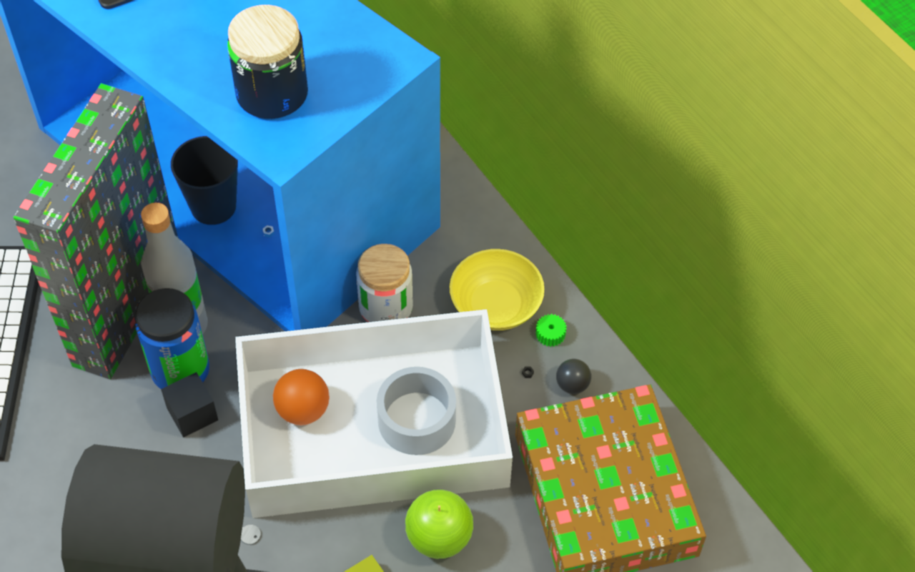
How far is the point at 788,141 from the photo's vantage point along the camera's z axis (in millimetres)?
1916

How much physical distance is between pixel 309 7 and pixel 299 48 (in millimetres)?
165

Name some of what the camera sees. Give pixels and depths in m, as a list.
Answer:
- box (609, 483): 1.729 m
- ball (301, 397): 1.778 m

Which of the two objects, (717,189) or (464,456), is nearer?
(464,456)

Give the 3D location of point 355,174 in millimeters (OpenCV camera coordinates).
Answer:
(-115, -126, 1732)

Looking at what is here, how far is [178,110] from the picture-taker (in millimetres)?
1686

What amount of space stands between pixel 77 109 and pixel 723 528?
1.024 m

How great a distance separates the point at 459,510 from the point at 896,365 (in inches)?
24.48

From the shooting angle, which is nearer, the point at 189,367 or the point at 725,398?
the point at 189,367

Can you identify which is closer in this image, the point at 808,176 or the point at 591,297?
the point at 808,176

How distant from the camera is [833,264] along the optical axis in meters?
1.958

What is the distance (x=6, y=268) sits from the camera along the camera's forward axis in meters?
1.932

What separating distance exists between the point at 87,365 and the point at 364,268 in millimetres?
356

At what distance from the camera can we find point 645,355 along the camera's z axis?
2607 mm

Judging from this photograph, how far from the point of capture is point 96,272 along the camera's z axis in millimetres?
1729

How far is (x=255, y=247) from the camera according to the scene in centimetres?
195.8

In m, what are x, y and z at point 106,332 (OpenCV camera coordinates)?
(-0.414, 0.055, 1.808)

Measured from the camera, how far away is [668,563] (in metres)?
1.736
